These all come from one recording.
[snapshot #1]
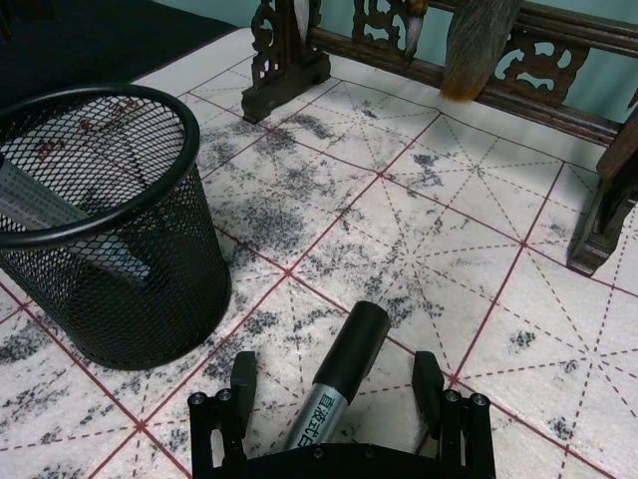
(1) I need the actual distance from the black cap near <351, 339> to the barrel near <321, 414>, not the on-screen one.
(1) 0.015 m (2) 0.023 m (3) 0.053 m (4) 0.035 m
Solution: 4
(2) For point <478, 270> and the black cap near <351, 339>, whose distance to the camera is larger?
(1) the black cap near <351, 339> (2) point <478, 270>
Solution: 2
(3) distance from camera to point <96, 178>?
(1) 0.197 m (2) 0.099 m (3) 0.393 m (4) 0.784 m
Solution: 1
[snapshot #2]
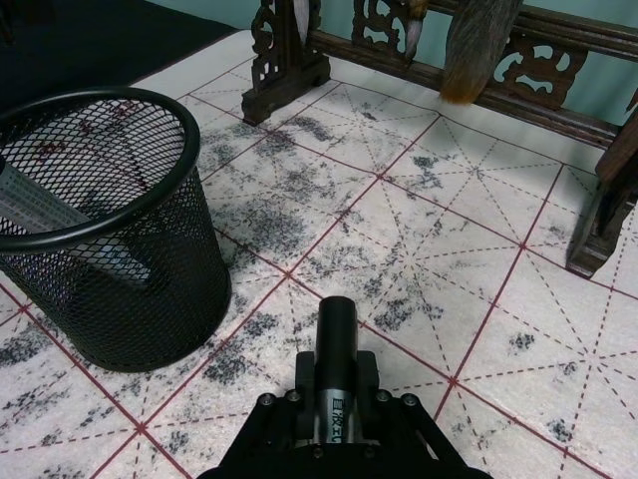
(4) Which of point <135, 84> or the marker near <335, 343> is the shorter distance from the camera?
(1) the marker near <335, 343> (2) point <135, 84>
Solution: 1
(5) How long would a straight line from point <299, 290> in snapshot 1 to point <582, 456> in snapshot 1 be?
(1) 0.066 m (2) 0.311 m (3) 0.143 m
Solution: 3
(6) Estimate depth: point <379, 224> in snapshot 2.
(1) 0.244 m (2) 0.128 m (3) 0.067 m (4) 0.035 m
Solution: 1
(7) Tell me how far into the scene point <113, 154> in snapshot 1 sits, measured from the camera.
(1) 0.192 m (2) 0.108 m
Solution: 1
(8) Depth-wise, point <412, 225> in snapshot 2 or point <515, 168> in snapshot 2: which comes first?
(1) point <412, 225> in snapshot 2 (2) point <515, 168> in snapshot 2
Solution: 1
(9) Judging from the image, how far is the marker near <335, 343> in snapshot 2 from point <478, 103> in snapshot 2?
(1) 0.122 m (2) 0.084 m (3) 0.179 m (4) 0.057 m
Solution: 3
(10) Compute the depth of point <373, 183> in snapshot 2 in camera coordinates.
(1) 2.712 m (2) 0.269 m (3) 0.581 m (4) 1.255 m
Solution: 2
